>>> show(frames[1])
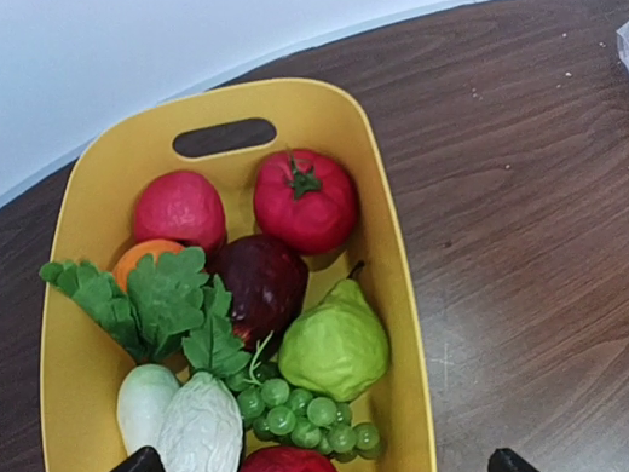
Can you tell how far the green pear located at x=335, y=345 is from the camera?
around 228 millimetres

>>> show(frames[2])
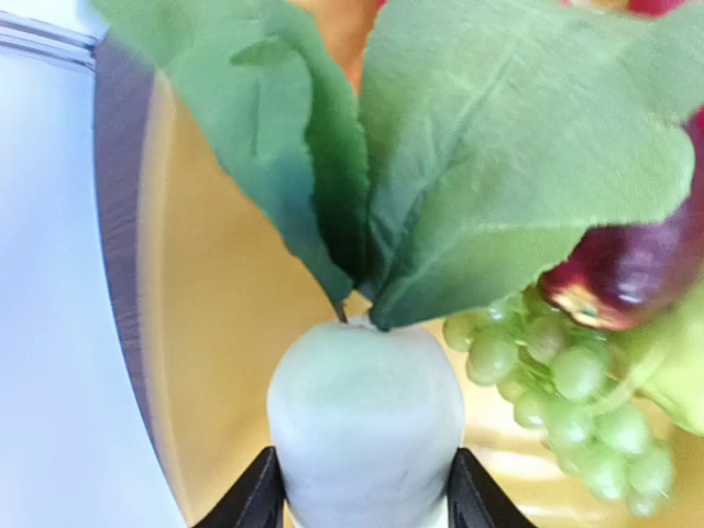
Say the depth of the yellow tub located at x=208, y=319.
around 94 millimetres

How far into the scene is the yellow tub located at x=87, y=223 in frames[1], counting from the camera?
around 260 millimetres

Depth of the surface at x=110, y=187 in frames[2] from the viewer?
around 261 millimetres

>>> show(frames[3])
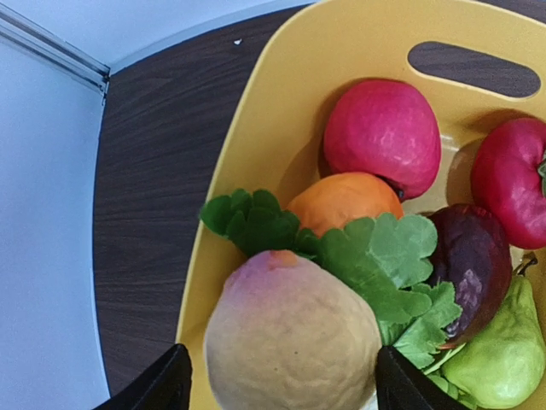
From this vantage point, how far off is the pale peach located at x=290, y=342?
around 83 millimetres

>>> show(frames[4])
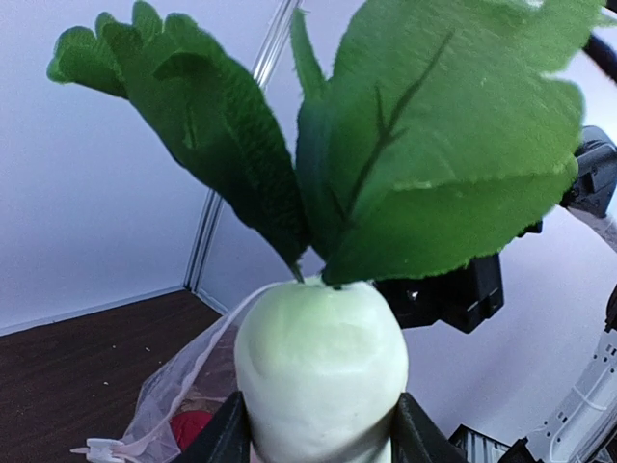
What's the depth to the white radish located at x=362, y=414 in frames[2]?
around 70 millimetres

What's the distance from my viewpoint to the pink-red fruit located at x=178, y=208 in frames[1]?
around 284 millimetres

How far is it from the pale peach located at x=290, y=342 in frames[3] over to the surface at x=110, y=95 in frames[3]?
around 382 millimetres

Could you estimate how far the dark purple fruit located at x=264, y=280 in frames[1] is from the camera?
around 248 millimetres

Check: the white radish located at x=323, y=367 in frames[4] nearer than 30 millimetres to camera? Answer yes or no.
no

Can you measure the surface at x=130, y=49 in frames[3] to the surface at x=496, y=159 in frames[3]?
around 428 millimetres

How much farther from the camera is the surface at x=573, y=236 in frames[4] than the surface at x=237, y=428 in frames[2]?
359 millimetres

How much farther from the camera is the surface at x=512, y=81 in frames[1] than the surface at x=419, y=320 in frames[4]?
222 millimetres

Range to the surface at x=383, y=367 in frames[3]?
around 82 millimetres

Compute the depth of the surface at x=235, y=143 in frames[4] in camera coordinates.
around 61 millimetres

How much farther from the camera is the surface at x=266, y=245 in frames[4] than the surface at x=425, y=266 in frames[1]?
375 millimetres

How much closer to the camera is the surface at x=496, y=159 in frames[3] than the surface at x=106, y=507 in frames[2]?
112 millimetres

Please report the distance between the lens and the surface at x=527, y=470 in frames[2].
around 163 millimetres

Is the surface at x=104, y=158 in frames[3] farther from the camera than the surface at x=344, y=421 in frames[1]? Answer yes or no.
yes

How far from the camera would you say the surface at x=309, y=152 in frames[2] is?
around 66 millimetres

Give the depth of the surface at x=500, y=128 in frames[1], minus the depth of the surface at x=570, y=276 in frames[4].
-103 millimetres

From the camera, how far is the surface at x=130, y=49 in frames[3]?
around 318 millimetres

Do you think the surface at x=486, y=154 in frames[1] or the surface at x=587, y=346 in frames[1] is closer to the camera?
the surface at x=587, y=346 in frames[1]

